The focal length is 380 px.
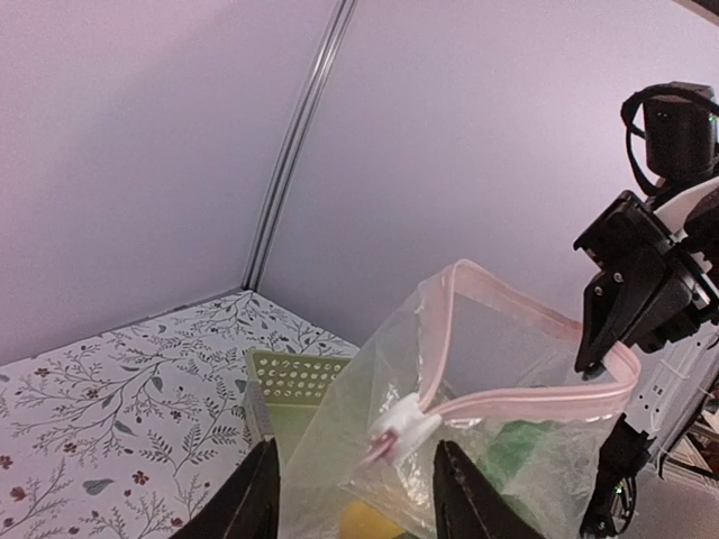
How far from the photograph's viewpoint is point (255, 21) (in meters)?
0.518

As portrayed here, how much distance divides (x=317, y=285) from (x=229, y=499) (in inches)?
29.54

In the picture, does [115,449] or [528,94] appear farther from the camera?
[528,94]

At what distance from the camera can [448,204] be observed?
703 mm

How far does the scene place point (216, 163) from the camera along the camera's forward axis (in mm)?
602

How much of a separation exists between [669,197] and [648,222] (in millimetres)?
38

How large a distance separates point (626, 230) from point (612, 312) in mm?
51

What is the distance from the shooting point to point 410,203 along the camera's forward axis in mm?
726

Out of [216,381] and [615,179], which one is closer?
[216,381]

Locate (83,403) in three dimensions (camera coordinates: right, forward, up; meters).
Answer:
(-0.310, 0.341, -0.158)

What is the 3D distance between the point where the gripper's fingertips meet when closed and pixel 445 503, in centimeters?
2.6

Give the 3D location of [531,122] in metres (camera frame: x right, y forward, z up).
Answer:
(0.326, 0.627, 0.263)

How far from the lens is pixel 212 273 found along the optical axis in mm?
722

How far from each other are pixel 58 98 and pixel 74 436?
358mm

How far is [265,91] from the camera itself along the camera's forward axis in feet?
2.078

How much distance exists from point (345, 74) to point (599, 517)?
92.1 cm

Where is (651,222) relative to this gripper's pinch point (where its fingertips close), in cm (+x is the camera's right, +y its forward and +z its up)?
(17.6, 8.8, 7.7)

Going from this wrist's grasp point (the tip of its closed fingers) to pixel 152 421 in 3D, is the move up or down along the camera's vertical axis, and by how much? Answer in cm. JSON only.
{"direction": "down", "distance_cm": 12.7}

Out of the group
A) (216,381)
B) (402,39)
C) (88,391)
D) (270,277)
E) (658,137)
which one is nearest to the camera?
(658,137)

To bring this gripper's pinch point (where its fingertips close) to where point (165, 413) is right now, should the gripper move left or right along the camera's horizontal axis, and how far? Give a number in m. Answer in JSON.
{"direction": "left", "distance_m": 0.225}

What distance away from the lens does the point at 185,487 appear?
0.309 m

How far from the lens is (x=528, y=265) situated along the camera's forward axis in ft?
2.189

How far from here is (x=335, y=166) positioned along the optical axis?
0.767 meters

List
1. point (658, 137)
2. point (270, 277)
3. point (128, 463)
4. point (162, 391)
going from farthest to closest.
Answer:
point (270, 277), point (162, 391), point (128, 463), point (658, 137)

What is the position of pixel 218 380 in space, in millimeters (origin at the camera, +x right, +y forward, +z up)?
(-190, 492, -160)

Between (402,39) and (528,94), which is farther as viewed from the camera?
(402,39)

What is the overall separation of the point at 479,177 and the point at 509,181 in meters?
0.058
